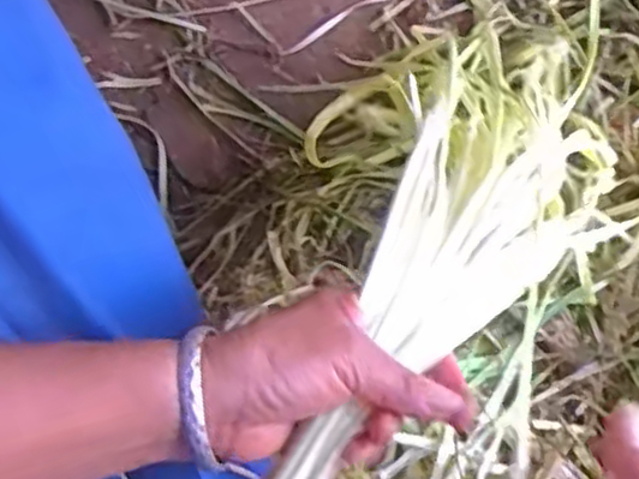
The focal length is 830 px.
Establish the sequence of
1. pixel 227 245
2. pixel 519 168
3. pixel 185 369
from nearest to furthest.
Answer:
pixel 185 369 < pixel 519 168 < pixel 227 245

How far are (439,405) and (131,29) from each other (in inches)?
24.06

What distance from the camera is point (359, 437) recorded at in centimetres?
41.5

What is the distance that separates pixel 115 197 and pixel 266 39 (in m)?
0.450

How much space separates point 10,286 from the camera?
40.9 centimetres

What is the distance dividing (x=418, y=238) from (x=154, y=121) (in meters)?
0.468

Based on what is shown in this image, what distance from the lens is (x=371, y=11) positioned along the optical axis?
846 mm

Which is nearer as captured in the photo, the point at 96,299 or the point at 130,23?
the point at 96,299

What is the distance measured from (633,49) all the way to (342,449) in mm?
545

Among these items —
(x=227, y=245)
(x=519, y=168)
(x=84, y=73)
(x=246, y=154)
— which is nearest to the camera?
(x=84, y=73)

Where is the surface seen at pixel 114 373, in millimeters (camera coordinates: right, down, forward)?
(-87, 57, 378)

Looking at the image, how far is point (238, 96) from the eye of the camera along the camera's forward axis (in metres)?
0.833

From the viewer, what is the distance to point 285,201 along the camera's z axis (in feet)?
2.387

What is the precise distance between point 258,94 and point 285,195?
14.0 centimetres

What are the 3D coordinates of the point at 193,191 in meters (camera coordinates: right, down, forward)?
(-0.116, -0.047, 0.807)

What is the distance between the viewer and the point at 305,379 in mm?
387

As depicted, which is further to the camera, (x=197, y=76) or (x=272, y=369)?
(x=197, y=76)

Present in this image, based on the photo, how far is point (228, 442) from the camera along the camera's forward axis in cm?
39.9

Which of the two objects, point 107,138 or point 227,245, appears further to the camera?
point 227,245

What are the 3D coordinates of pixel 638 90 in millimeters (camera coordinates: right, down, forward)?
(299, -139, 748)

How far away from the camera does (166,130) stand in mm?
842

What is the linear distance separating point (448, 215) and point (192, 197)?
1.263 feet

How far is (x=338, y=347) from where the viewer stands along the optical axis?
399mm
